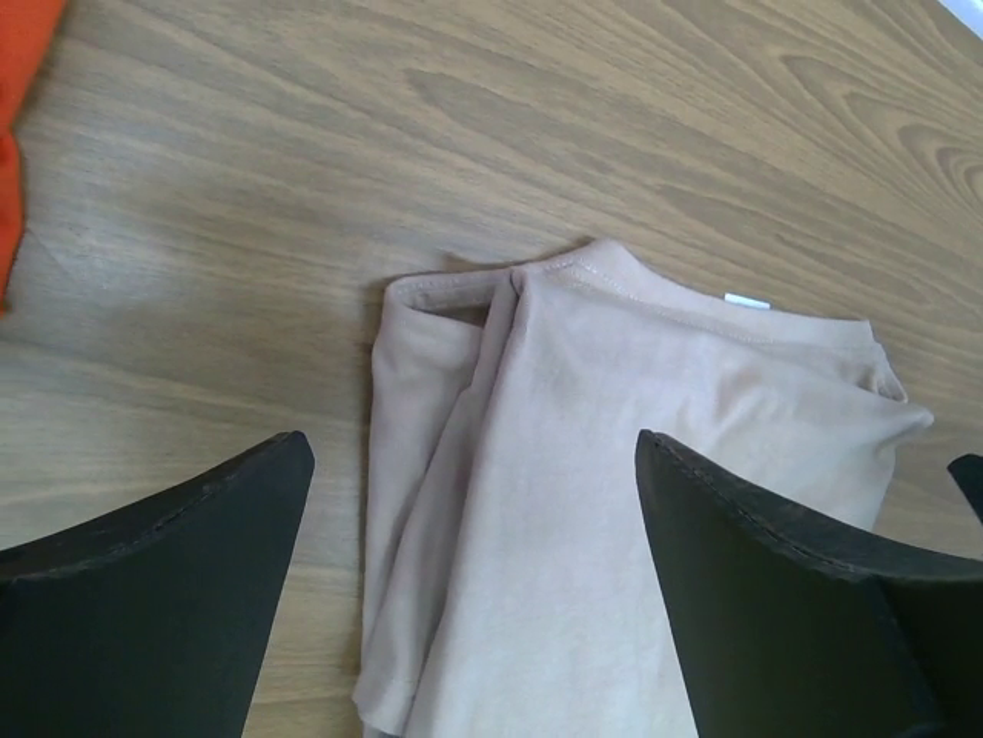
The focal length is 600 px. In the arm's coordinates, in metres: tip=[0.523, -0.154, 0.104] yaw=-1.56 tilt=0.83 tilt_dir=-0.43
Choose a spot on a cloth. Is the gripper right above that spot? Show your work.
Cloth: pixel (516, 621)
Going straight down, the gripper lands at: (388, 392)
Error right in the picture ≈ 0.037 m
Error up in the picture ≈ -0.084 m
Picture right, in the arm's axes = (cos(yaw), sin(yaw)) = (cos(-1.56), sin(-1.56)) = (0.011, -1.000)
Picture up, in the arm's axes = (-sin(yaw), cos(yaw)) = (1.000, 0.011)
Move = error right · picture right + error up · picture up = 0.037 · (0.011, -1.000) + (-0.084) · (1.000, 0.011) = (-0.084, -0.038) m
Goal = tip + move = (0.523, -0.154) + (-0.084, -0.038) = (0.439, -0.192) m
Length of the move = √((-0.084)² + (-0.038)²) = 0.092 m
Lined up (within 0.02 m)? 0.092 ≥ 0.02, so no
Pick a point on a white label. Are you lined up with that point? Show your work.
White label: pixel (731, 299)
Going straight down, the gripper lands at: (388, 392)
Error right in the picture ≈ 0.165 m
Error up in the picture ≈ 0.031 m
Picture right, in the arm's axes = (cos(yaw), sin(yaw)) = (cos(-1.56), sin(-1.56)) = (0.011, -1.000)
Picture up, in the arm's axes = (-sin(yaw), cos(yaw)) = (1.000, 0.011)
Move = error right · picture right + error up · picture up = 0.165 · (0.011, -1.000) + 0.031 · (1.000, 0.011) = (0.033, -0.165) m
Goal = tip + move = (0.523, -0.154) + (0.033, -0.165) = (0.556, -0.319) m
Length of the move = √(0.033² + (-0.165)²) = 0.168 m
Lined up (within 0.02 m)? 0.168 ≥ 0.02, so no
